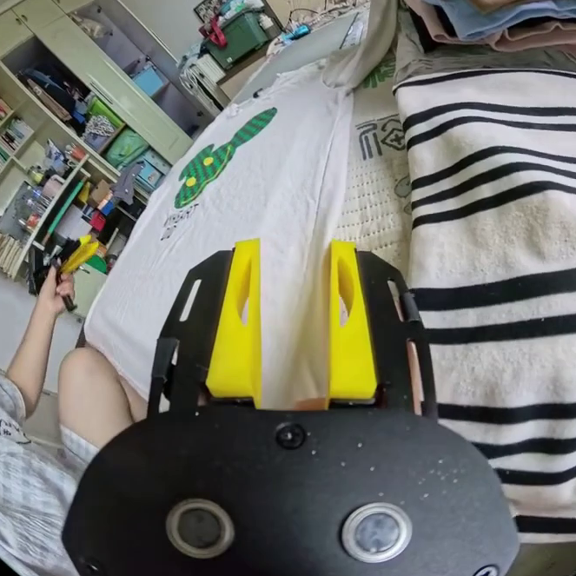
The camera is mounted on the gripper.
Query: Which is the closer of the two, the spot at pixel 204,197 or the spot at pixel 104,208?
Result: The spot at pixel 204,197
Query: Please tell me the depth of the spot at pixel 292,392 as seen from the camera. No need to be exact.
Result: 16 centimetres
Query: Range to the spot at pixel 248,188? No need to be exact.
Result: 29 centimetres
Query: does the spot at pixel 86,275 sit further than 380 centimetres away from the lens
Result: No
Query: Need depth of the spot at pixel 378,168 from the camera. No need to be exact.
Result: 20 centimetres
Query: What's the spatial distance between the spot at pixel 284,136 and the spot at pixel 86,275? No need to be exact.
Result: 210 centimetres
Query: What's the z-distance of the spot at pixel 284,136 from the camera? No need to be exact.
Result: 30 centimetres
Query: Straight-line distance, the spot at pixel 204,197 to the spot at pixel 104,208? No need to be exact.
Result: 208 centimetres
